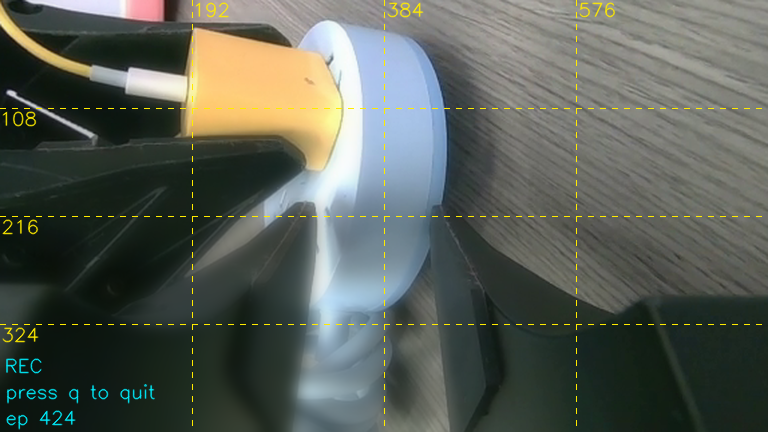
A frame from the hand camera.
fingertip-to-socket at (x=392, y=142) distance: 2.3 cm
